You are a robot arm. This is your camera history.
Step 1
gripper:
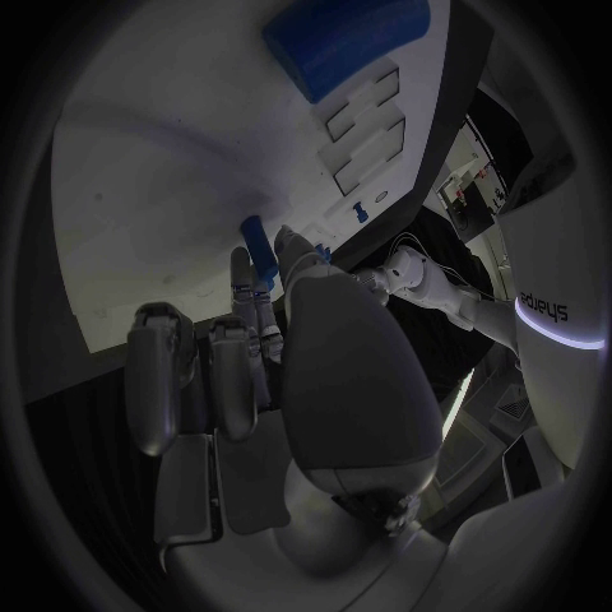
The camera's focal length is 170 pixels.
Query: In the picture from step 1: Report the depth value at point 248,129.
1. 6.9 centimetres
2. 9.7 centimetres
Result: 1
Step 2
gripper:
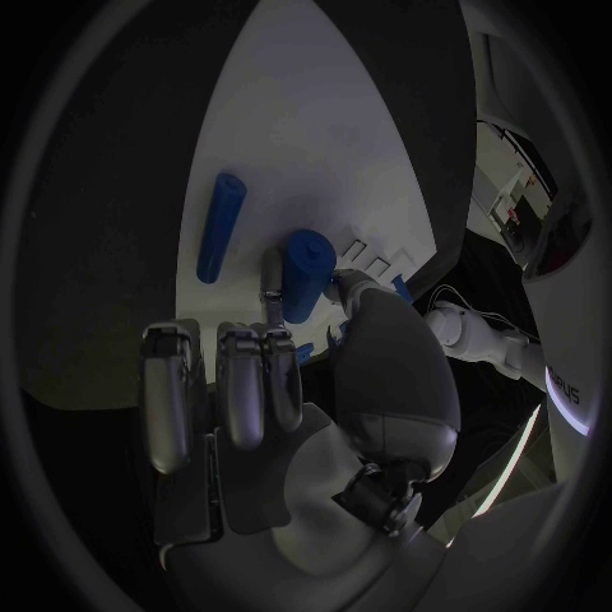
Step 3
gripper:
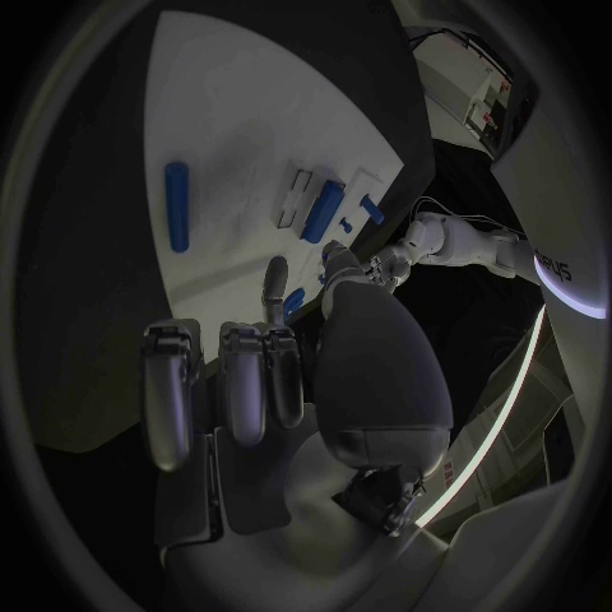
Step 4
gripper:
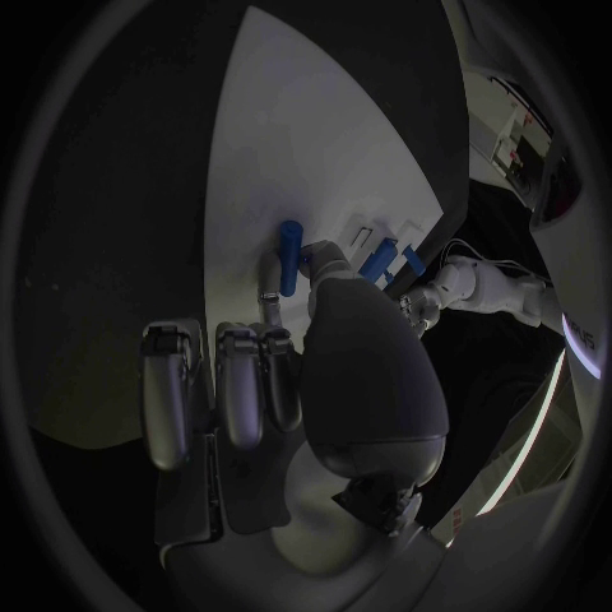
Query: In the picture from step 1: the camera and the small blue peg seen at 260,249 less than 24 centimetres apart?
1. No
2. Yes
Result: 2
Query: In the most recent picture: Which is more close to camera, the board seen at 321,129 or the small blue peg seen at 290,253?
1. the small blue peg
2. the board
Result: 2
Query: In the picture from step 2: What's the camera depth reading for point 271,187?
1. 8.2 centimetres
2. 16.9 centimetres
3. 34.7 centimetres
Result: 1
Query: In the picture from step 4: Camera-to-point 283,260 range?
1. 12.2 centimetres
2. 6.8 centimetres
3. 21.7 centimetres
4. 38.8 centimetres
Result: 1
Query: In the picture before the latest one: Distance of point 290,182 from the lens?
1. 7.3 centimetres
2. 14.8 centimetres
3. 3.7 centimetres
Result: 2
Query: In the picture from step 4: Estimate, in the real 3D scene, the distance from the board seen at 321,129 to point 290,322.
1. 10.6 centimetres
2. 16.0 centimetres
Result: 2
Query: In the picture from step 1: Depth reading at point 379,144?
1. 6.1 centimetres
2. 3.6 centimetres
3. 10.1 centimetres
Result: 3
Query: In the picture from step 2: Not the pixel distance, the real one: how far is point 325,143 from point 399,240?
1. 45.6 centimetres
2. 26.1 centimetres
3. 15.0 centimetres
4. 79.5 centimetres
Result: 3
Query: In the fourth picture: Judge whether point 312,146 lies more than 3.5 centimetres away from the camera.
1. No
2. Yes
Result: 2
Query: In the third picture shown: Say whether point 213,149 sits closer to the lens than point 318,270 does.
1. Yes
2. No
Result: 1
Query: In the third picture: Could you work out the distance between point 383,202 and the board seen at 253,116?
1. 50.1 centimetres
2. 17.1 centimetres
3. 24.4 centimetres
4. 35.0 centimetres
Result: 4
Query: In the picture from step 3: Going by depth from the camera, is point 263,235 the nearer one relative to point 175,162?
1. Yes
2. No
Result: 2
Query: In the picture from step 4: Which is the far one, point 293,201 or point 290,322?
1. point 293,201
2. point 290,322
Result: 2
